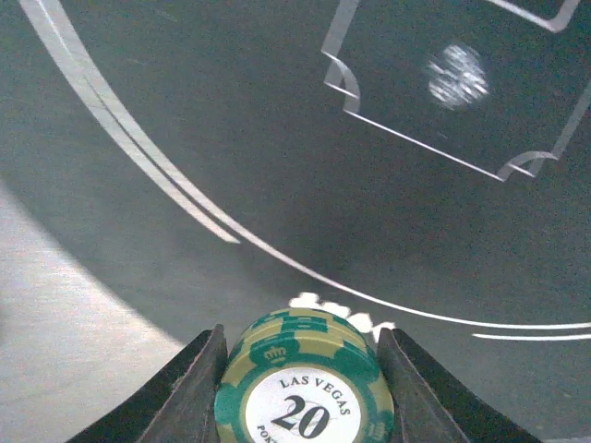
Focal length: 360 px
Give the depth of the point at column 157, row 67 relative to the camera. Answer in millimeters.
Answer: 118 mm
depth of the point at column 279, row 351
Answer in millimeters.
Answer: 75 mm
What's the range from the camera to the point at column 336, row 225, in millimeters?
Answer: 129 mm
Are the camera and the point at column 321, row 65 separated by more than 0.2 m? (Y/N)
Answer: N
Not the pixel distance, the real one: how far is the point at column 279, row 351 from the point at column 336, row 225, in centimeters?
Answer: 6.3 cm
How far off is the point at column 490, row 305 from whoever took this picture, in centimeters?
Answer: 13.6 cm
